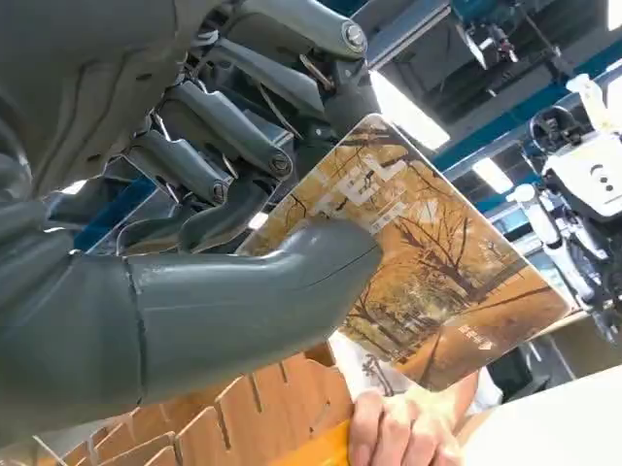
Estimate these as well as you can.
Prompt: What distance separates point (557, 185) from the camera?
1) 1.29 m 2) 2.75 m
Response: 1

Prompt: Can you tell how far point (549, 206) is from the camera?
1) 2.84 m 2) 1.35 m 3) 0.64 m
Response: 2

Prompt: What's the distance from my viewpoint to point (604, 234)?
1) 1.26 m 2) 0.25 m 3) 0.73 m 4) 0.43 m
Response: 1

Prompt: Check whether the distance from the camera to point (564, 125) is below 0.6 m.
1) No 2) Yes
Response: 1

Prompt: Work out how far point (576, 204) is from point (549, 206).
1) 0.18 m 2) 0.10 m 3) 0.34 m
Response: 2

